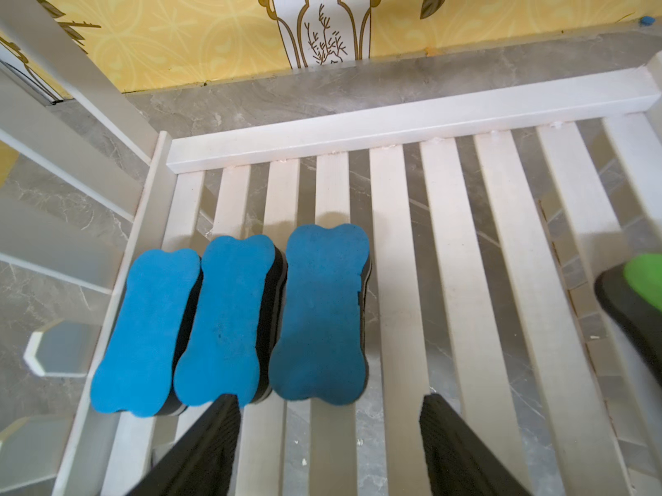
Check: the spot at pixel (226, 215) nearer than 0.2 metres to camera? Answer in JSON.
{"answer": true}
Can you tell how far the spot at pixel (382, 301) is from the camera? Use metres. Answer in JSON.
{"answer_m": 0.134}
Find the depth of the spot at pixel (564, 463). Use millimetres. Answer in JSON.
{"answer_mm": 102}
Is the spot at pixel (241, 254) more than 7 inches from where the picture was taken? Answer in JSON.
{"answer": false}
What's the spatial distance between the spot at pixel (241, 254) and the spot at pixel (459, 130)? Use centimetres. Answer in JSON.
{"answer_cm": 13.6}
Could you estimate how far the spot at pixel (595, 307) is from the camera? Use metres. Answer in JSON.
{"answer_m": 0.124}
